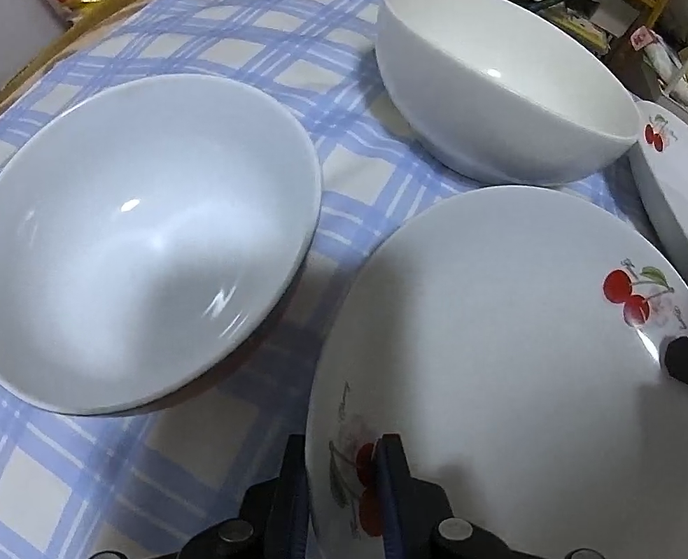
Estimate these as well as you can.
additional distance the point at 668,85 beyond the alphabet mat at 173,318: not in view
the cherry-printed plate at 520,414 depth from viewpoint: 14.6 centimetres
